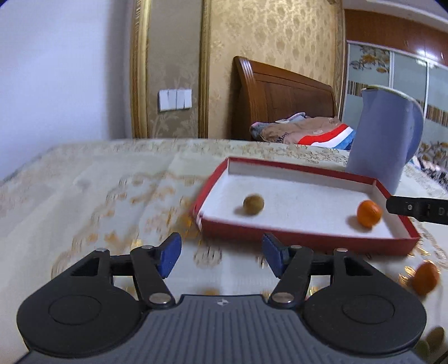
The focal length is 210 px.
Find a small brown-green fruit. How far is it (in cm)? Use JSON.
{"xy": [253, 204], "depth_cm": 28.7}
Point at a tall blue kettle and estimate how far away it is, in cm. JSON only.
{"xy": [384, 137], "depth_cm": 33.9}
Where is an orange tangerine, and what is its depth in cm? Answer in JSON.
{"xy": [369, 213], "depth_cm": 25.7}
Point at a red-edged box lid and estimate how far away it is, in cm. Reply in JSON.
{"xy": [308, 241], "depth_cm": 22.1}
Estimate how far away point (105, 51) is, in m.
0.652
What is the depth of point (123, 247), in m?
0.225
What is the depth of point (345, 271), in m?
0.069
